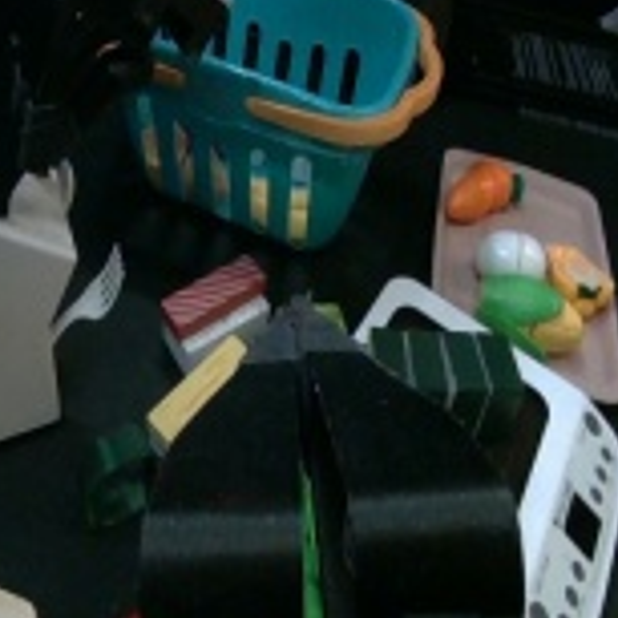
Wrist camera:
the surface at x=434, y=555 z-depth = 0.067 meters
the surface at x=478, y=599 observed depth = 0.068 meters
the surface at x=446, y=595 z-depth = 0.068 meters
the surface at x=268, y=603 depth (from camera) = 0.067 meters
